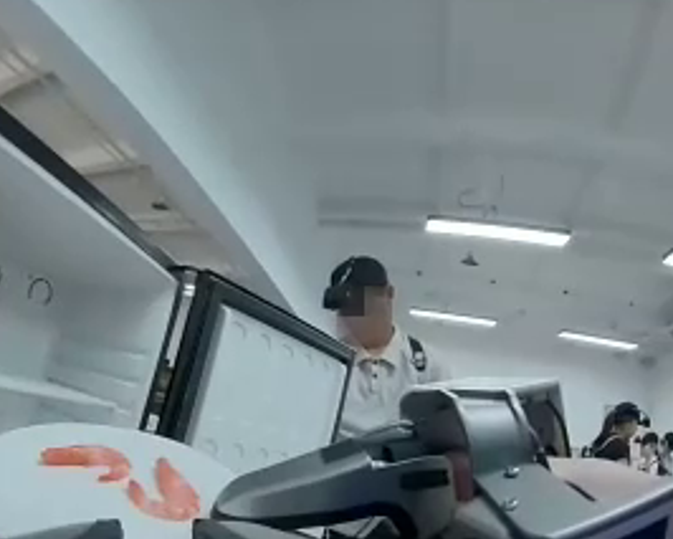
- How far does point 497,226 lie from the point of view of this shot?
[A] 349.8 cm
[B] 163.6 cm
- A
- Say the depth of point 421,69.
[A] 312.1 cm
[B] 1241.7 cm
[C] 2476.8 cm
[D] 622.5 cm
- A
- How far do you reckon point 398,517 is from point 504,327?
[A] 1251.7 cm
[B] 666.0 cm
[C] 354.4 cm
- B
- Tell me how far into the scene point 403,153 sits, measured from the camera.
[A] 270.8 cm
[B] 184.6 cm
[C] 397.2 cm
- C
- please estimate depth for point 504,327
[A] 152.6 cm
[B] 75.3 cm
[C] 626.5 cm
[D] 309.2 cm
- C
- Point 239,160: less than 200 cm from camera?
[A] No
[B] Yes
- A
